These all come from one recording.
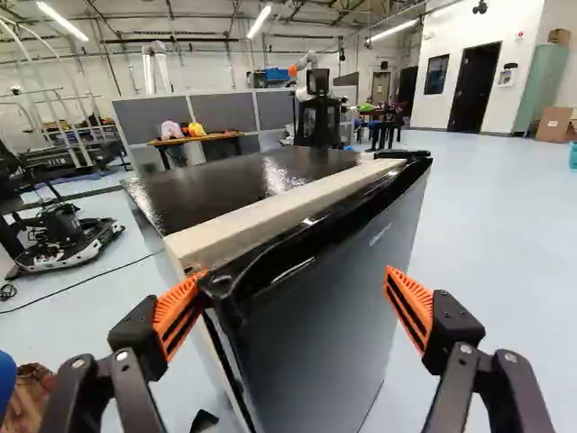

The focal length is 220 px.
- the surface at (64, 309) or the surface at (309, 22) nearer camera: the surface at (64, 309)
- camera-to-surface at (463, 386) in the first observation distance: 8.7 centimetres
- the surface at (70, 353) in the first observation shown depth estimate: 92.4 centimetres
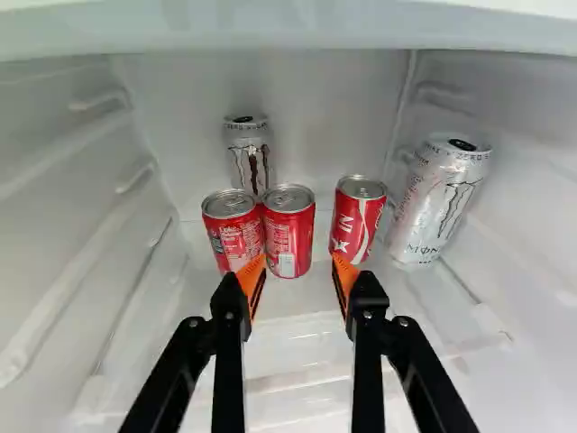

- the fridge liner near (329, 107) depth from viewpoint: 30.6 centimetres
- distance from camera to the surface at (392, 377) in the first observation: 76.9 centimetres
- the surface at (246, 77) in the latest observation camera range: 27.3 centimetres
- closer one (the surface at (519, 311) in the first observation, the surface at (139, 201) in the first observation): the surface at (139, 201) in the first observation
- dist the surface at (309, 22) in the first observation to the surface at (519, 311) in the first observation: 828.1 centimetres
